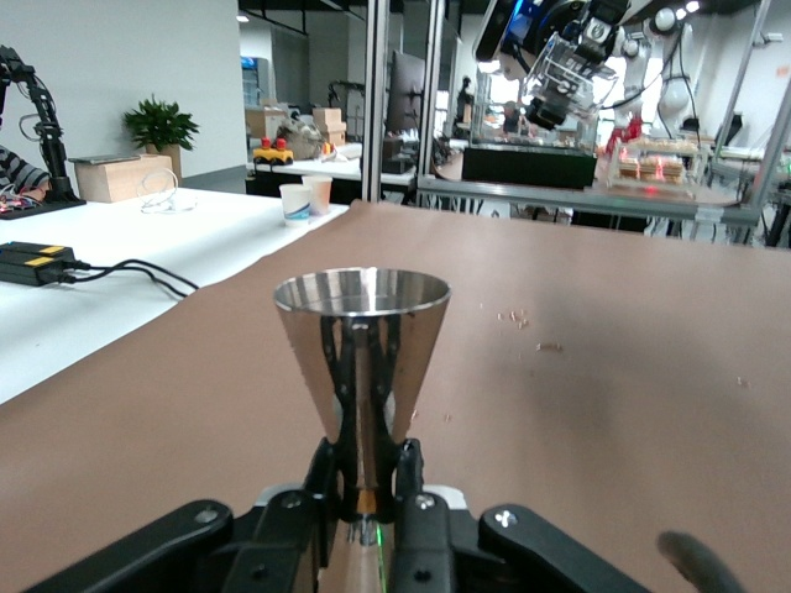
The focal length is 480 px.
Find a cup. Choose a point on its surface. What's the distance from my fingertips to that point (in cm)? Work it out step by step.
Where the fingertips would meet: pixel (369, 482), depth ~ 16.4 cm
Cup: pixel (319, 184), depth ~ 113.2 cm
Ahead = object depth - fingertip depth = 113.2 - 16.4 = 96.8 cm
Right of the fingertips ~ -17.8 cm
Down from the fingertips ~ -33.9 cm
Total distance = sqrt(ahead**2 + right**2 + down**2) = sqrt(96.8**2 + (-17.8)**2 + (-33.9)**2) = 104.1 cm
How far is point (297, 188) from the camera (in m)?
1.048
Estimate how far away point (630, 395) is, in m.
0.482
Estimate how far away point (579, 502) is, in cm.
34.7
